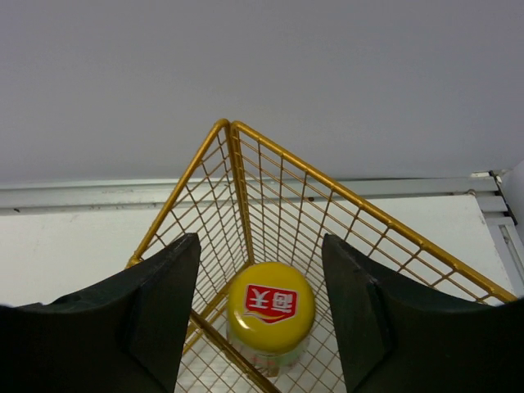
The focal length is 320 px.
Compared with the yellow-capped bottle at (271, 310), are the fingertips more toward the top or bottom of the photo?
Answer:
Top.
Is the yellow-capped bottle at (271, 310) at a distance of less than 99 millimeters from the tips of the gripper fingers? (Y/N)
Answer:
Y.
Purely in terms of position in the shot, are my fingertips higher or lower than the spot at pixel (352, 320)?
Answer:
Higher.
